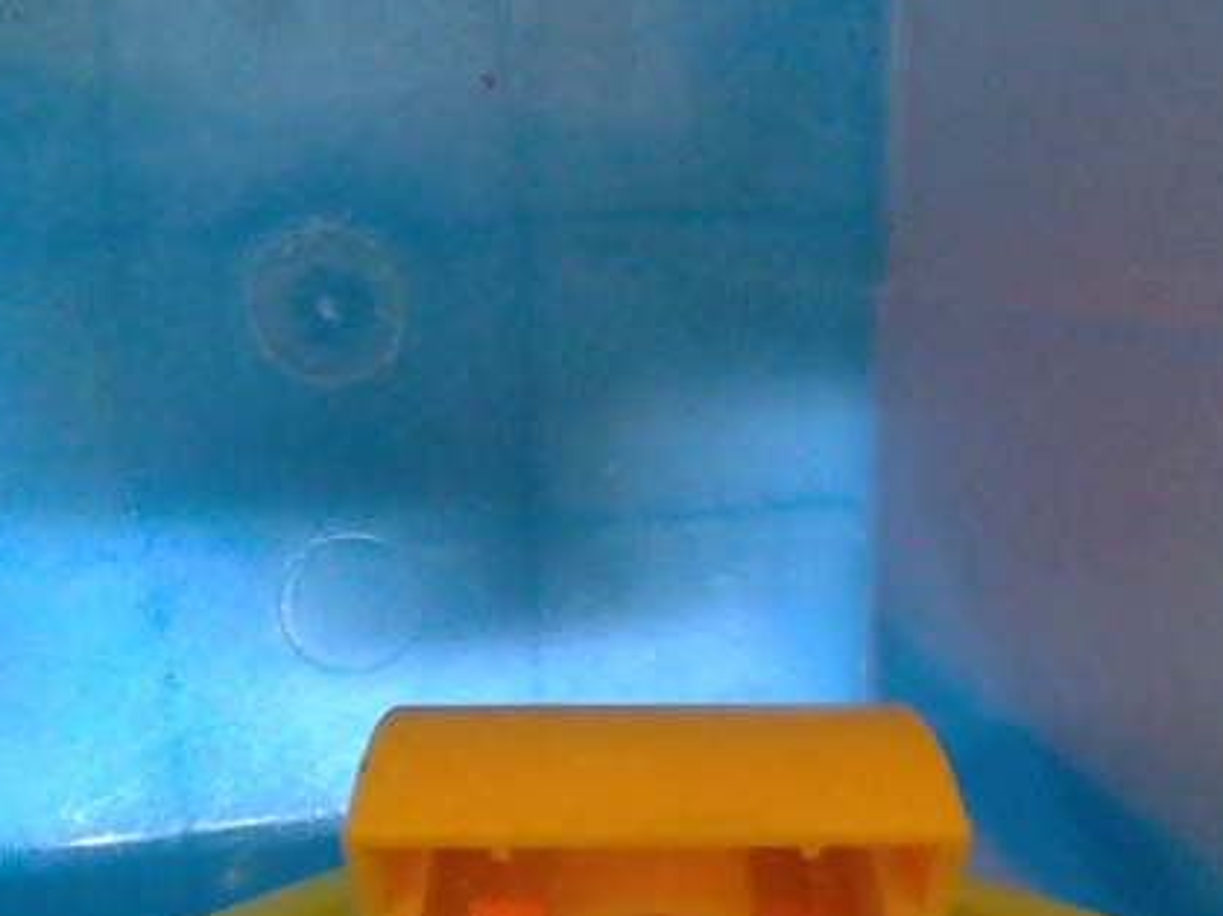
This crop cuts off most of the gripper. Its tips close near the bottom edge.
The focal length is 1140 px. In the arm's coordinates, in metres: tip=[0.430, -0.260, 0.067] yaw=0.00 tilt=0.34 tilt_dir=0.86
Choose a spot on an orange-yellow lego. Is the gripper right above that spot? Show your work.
Orange-yellow lego: at (653, 891)
Where the gripper would land: (640, 910)
Offset right in the picture ~ -0.004 m
Offset up in the picture ~ 0.016 m
Picture right, in the arm's axes = (cos(yaw), sin(yaw)) = (cos(0.00), sin(0.00)) = (1.000, 0.000)
Picture up, in the arm's axes = (-sin(yaw), cos(yaw)) = (0.000, 1.000)
Move = offset right * picture right + offset up * picture up = -0.004 * (1.000, 0.000) + 0.016 * (0.000, 1.000) = (-0.004, 0.016) m
New position = tip + move = (0.430, -0.260) + (-0.004, 0.016) = (0.426, -0.244) m
Distance to move = sqrt((-0.004)**2 + 0.016**2) = 0.016 m
Lined up (within 0.02 m)? 0.016 < 0.02, so yes
